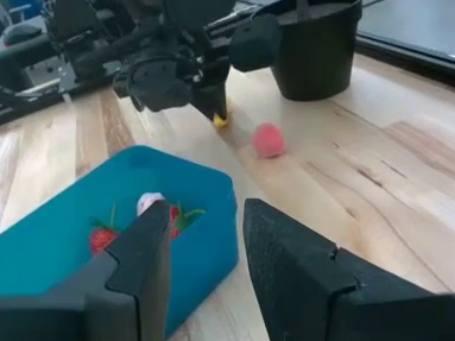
(1) How far is the tub at pixel [82, 246] from the end of the gripper fingers, in inches? Roughly is fine.
Solution: 9
